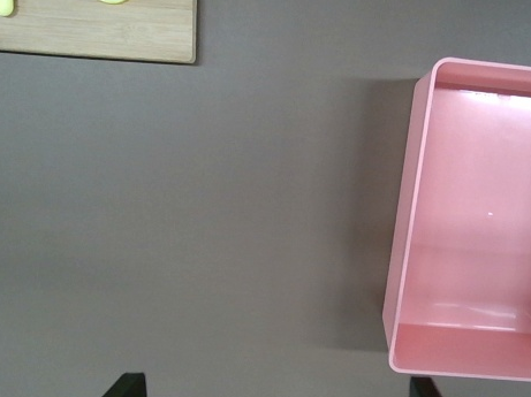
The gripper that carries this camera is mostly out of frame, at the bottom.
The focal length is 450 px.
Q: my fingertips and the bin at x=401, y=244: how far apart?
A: about 32.7 cm
